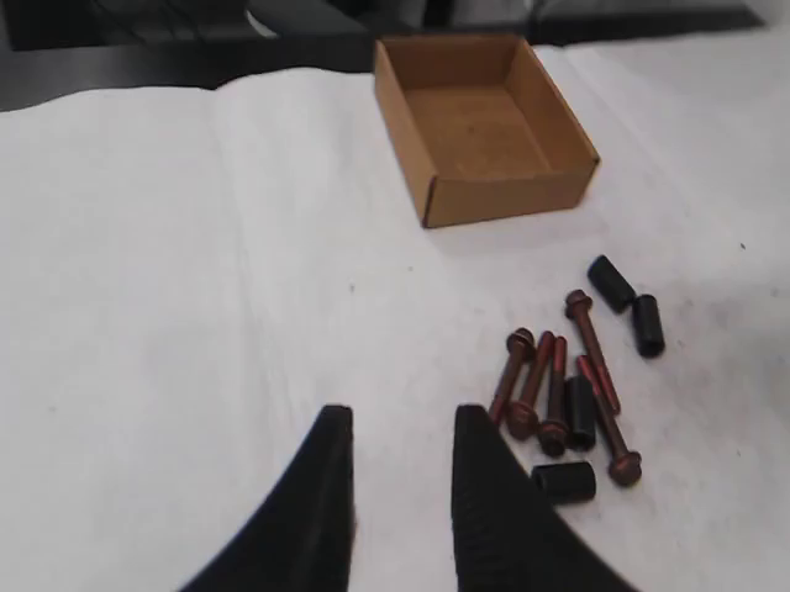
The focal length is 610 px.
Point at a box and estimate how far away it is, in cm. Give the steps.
Pixel: (507, 194)
Edge pixels: (389, 136), (571, 109)
Span in pixels = sqrt((571 - 389)^2 + (136 - 109)^2) = 184 px
Physical span: about 13.9 cm
Distance = focal length * physical span / span in pixels = 610 * 13.9 / 184 = 46.1 cm
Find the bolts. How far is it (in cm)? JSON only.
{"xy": [556, 382], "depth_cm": 34.5}
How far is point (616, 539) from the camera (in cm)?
30.7
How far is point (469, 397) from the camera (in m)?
0.34
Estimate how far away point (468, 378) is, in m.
0.35
